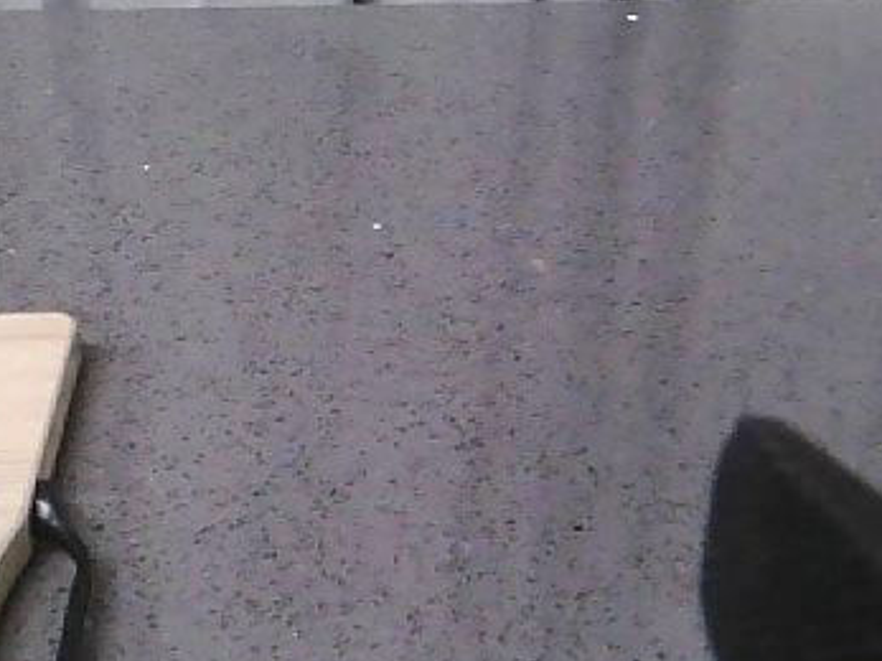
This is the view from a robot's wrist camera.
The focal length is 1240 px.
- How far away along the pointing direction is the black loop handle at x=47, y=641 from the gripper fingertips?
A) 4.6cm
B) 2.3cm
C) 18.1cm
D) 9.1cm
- C) 18.1cm
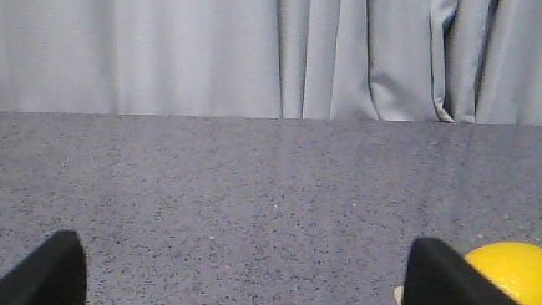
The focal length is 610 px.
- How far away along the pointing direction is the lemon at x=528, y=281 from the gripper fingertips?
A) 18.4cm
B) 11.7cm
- A) 18.4cm
